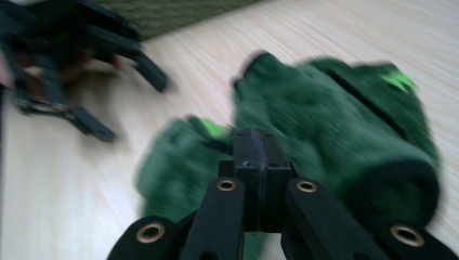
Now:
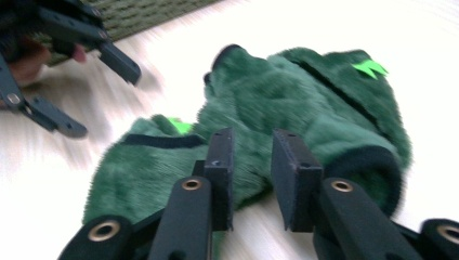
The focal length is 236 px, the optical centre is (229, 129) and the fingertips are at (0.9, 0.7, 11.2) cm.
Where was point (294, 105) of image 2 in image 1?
[327, 112]
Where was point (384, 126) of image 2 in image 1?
[412, 138]
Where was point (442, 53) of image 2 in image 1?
out of view
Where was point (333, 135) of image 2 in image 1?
[370, 145]
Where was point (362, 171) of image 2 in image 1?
[399, 182]
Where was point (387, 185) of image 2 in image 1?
[422, 195]
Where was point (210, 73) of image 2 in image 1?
[240, 79]
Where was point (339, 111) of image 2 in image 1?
[370, 120]
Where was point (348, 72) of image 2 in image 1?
[377, 83]
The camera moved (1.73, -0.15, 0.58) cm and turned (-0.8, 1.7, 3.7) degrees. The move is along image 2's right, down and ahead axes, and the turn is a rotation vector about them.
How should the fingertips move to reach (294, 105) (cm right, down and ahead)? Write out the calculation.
In image 1: (327, 112)
Lens distortion: small
With the camera's turn undone = (327, 112) rotated by (0.8, -1.7, -3.7) degrees = (318, 103)
Parallax in x = 318 − 294 = 24 px
Pixels from centre = 318 − 229 = 89 px
Depth = (focal length × move right − pixels from centre × move ahead) ÷ parallax = (236 × 1.73 − 89 × 0.58) ÷ 24 = (408.28 − 51.62) ÷ 24 = 356.66 ÷ 24 = 14.9 cm
Right of the camera = (x − centre x) × depth ÷ focal length = (294 − 229) × 14.9 ÷ 236 = 4.1 cm
Down from the camera = (y − centre y) × depth ÷ focal length = (105 − 129) × 14.9 ÷ 236 = -1.5 cm
Offset = (right, down, depth) − fingertips = (4.1, -1.5, 14.9) − (0.9, 0.7, 11.2) = (3.2, -2.2, 3.7) cm
Would closing now pinch that exact spot? no
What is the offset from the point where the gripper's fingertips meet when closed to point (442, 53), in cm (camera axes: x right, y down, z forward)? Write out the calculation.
In image 1: out of view, so can't triangulate
Depth by eye ≈ 24.7 cm
Right of the camera ≈ 22.5 cm
Down from the camera ≈ -8.0 cm
Offset = (right, down, depth) − fingertips = (22.5, -8.0, 24.7) − (0.9, 0.7, 11.2) = (21.6, -8.7, 13.5) cm
Would closing now pinch that exact spot? no
